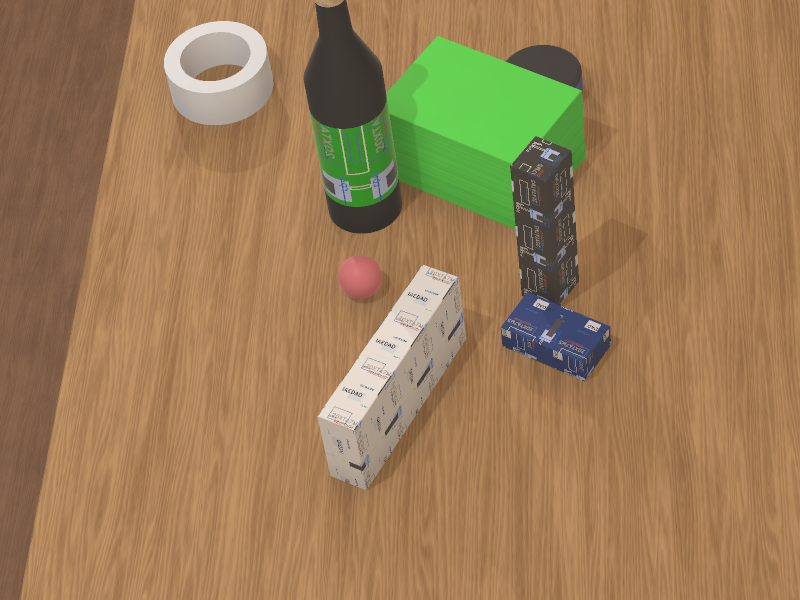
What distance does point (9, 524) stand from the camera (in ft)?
9.994

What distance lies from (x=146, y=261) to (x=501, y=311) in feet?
1.212

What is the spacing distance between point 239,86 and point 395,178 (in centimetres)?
22.5

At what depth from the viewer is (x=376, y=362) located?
1.874 meters

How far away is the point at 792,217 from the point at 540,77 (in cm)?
28.5

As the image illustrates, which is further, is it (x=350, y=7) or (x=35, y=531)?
(x=350, y=7)

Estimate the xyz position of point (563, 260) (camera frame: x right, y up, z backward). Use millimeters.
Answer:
(155, 37, -1977)

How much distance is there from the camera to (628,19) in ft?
7.430

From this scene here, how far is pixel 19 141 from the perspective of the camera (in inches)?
140.31

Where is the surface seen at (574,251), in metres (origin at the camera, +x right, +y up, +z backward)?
(0.167, 0.046, -1.991)

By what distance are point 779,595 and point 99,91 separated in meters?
2.118

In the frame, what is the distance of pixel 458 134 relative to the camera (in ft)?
6.696

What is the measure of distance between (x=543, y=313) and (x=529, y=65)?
33.4 centimetres

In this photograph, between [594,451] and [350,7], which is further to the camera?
[350,7]

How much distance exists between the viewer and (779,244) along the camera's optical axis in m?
2.036

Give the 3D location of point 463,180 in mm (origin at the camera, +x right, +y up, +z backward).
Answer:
(63, 119, -2076)

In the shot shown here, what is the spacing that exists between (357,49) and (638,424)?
43.5 cm

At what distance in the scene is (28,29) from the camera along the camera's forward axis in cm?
374.9

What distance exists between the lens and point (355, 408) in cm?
184.2

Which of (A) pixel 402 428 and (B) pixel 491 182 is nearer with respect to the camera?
(A) pixel 402 428

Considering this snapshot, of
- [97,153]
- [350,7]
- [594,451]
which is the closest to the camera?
[594,451]

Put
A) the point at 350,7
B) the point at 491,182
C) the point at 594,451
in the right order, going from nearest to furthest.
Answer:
the point at 594,451 < the point at 491,182 < the point at 350,7

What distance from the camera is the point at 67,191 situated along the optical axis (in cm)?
347.5
